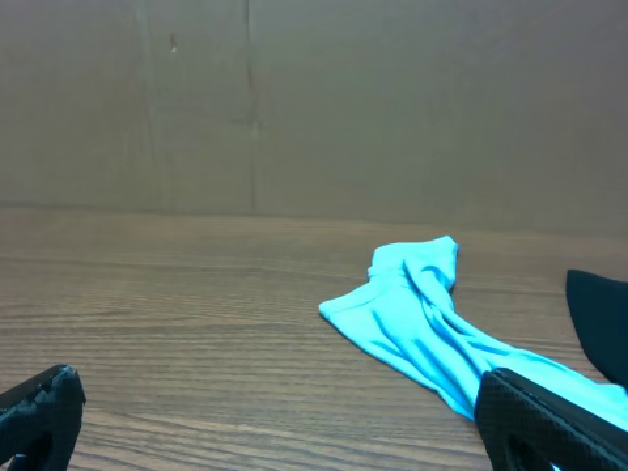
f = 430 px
Q: Any idea how far the point at (387, 421) is from the point at (127, 236) in centimeters?
A: 42.3
Q: checking depth order, the point at (107, 407) or the point at (592, 156) nearer the camera?
A: point at (107, 407)
Q: distance from camera to the point at (402, 450) in centimeters?
A: 29.2
Q: Along the viewing direction, how far away is the point at (560, 109) in centimeters?
A: 55.6
